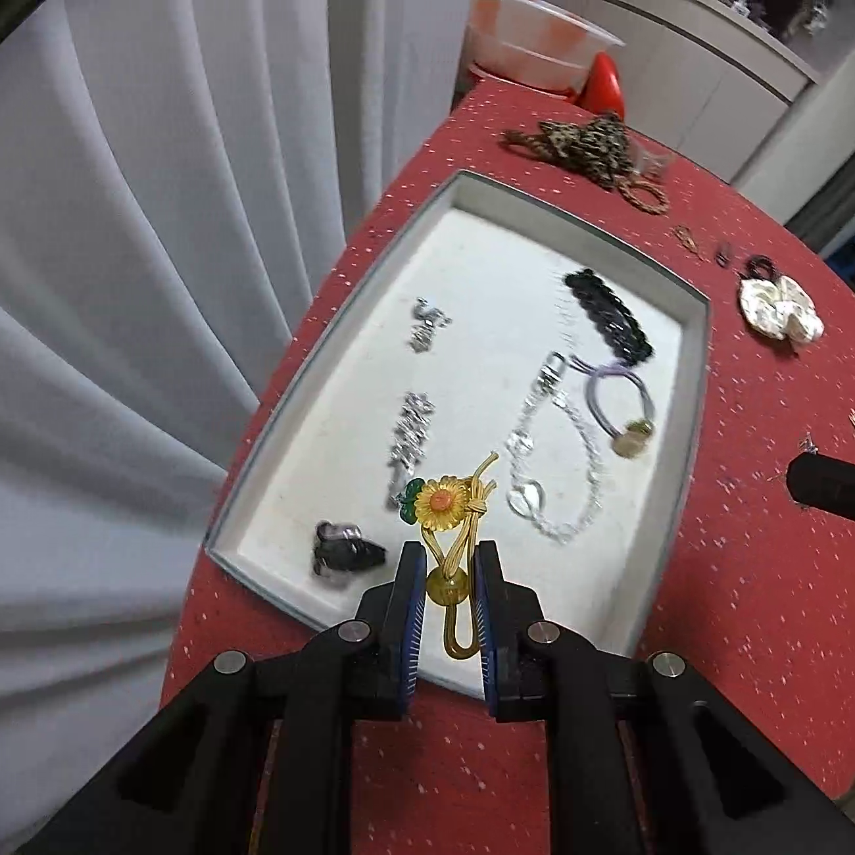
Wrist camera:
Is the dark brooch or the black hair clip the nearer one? dark brooch
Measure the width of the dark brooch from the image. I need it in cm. 2.4
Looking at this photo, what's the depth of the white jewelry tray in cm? 21.7
